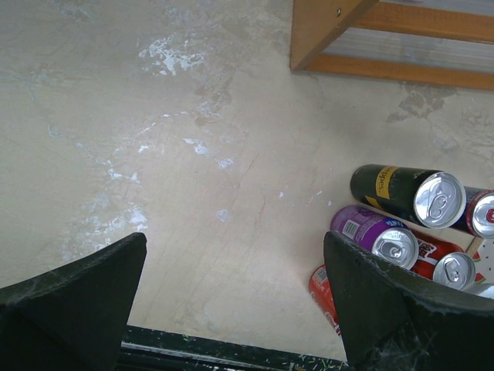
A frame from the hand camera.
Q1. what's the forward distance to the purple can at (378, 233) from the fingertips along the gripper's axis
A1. 9.7 centimeters

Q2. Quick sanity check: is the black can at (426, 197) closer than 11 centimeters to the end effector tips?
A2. no

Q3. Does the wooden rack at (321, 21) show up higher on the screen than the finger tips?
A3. yes

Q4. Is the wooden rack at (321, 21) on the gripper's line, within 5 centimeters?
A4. no

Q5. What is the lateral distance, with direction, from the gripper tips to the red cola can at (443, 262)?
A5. 22.2 centimeters to the right

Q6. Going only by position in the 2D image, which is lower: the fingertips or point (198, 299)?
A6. point (198, 299)

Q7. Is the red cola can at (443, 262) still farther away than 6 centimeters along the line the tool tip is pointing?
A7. yes

